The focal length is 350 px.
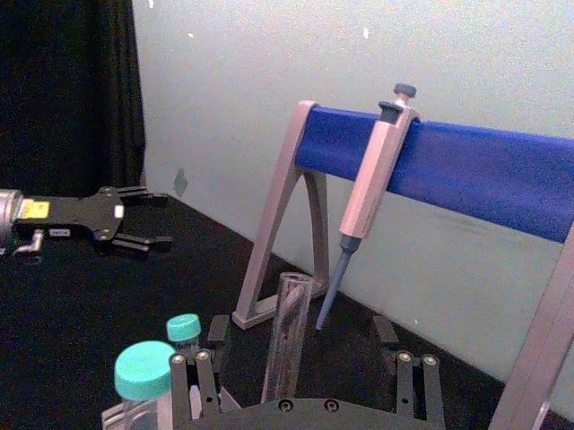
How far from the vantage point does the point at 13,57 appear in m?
0.744

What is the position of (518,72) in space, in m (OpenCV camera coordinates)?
(0.224, -0.138, 0.336)

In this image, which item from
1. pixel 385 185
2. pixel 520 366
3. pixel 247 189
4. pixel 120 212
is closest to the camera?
pixel 520 366

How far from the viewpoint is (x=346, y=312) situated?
0.485 m

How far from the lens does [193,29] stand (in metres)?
0.705

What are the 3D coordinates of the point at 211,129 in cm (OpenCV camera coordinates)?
(-15.1, -17.6, 72.2)

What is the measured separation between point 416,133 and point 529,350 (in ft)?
0.596

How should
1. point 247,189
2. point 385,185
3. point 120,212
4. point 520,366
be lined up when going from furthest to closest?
1. point 247,189
2. point 120,212
3. point 385,185
4. point 520,366

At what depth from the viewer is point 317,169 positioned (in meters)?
0.380

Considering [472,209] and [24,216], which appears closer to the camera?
[472,209]

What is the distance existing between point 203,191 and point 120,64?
0.406 m

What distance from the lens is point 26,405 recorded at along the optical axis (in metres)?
0.301

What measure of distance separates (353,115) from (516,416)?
277 millimetres

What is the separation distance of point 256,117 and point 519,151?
44.3 centimetres

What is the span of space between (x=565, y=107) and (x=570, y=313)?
200mm

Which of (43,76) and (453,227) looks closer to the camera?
(453,227)

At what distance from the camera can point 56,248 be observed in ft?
1.898

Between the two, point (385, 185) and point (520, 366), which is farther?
point (385, 185)

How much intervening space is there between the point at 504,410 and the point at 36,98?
98.4 centimetres

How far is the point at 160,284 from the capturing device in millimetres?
508

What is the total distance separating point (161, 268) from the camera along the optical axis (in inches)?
21.71

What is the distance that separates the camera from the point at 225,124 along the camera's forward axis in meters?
0.686

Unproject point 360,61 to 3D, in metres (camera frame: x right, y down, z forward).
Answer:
(0.098, -0.199, 0.454)
